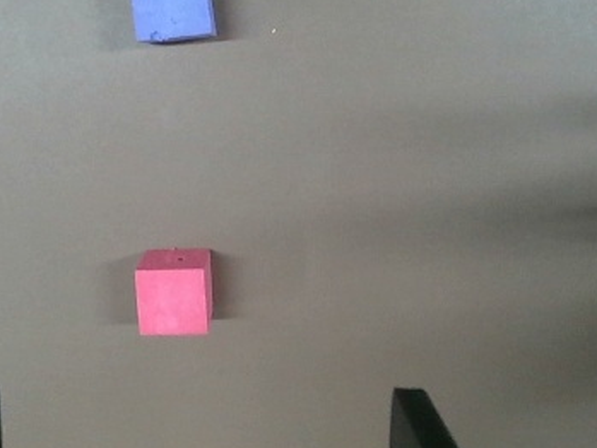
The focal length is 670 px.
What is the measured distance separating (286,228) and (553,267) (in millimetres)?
251

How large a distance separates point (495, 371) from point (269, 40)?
14.97 inches

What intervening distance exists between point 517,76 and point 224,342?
0.363 metres

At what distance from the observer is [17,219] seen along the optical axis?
60.1 cm

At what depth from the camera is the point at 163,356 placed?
2.106 feet

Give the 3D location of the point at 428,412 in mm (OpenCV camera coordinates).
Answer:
(26, 38, 142)

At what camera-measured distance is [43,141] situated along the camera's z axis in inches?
23.00

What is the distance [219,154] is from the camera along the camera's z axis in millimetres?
597

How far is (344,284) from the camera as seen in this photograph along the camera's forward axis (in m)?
0.634

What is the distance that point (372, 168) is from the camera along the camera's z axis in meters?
0.608

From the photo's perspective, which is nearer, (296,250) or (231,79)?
(231,79)

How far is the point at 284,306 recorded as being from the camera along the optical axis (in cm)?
63.6

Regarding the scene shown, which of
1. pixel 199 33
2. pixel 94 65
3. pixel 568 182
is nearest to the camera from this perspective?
pixel 199 33

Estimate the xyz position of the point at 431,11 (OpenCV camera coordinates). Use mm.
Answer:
(116, -186, 577)

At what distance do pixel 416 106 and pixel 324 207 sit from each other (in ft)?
0.402

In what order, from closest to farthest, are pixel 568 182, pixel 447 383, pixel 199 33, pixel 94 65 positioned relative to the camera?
pixel 199 33
pixel 94 65
pixel 568 182
pixel 447 383

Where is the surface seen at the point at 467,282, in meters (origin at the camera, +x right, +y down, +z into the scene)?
(0.157, 0.054, 0.641)

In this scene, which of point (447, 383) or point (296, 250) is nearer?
point (296, 250)

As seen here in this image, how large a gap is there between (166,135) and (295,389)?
0.273m

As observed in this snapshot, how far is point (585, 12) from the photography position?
0.586m

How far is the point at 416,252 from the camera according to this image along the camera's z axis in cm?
63.0

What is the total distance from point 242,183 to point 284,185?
3.9cm
